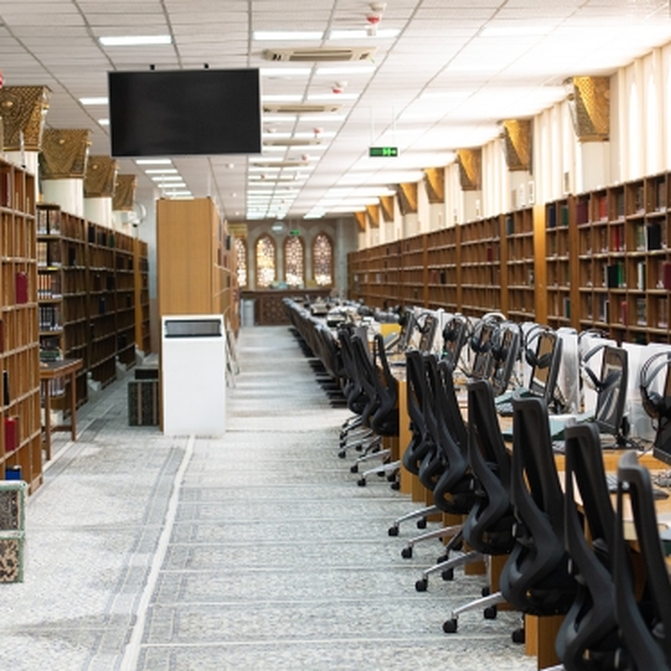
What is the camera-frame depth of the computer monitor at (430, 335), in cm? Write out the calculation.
Edge pixels: (434, 311), (429, 354)
True size parallel to the image plane ≈ 40.1 cm
Size in the image = sqrt((434 - 429)^2 + (354 - 311)^2) = 43 px
Focal length ≈ 1280 px
Depth = focal length * true size / size in the image = 1280 * 40.1 / 43 = 1193.7 cm
